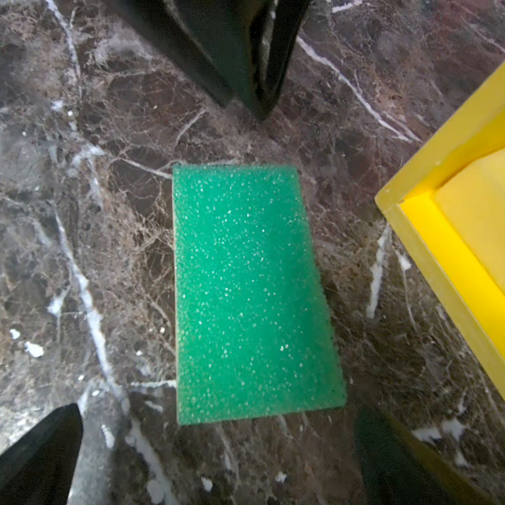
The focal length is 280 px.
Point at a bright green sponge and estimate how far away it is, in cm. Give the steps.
Position in the image: (248, 293)
Endpoints: (175, 295), (323, 292)
Size in the image = √((323 - 175)² + (295 - 292)²) = 148 px
True size ≈ 7.8 cm
Depth = focal length × true size / size in the image = 280 × 7.8 / 148 = 14.8 cm
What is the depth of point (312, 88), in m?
0.213
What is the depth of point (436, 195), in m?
0.164
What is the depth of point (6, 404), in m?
0.120
